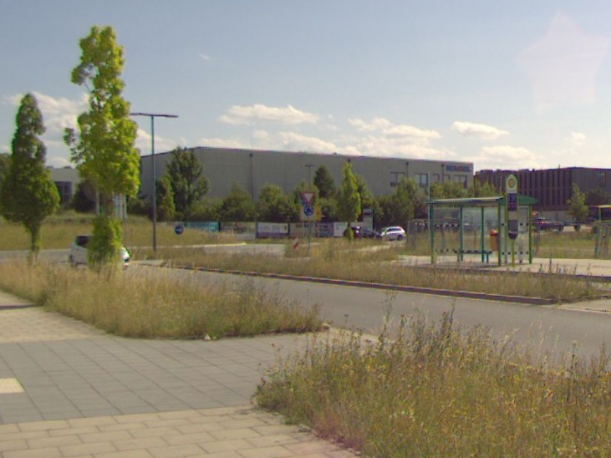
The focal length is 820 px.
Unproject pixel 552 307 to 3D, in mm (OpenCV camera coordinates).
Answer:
(4396, 1340, 14158)

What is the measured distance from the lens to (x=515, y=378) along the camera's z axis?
7426 millimetres

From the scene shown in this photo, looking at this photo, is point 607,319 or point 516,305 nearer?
point 607,319

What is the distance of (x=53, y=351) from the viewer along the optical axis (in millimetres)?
11000

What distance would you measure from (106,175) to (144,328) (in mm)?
7820

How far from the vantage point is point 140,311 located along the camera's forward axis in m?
13.1

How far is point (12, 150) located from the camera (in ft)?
98.7

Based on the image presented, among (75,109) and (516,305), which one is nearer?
(516,305)

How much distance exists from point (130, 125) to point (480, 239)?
55.7 ft

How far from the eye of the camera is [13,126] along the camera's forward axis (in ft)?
99.7

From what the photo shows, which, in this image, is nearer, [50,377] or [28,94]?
[50,377]

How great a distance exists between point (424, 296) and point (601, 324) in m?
5.53

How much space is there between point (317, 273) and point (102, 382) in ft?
51.8

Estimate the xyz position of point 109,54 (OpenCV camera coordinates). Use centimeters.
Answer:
(-430, -381, 2016)

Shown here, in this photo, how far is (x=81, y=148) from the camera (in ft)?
65.1

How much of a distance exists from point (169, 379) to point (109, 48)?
12896 millimetres

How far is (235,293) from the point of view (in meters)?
14.5

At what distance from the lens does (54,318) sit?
15284 mm

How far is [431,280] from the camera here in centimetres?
1955

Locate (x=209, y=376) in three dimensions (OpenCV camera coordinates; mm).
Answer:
(-966, 1498, 9095)

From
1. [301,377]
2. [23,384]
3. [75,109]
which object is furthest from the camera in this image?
[75,109]

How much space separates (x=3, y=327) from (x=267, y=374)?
7006 mm

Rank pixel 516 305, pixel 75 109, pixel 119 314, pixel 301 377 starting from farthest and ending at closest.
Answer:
pixel 75 109, pixel 516 305, pixel 119 314, pixel 301 377
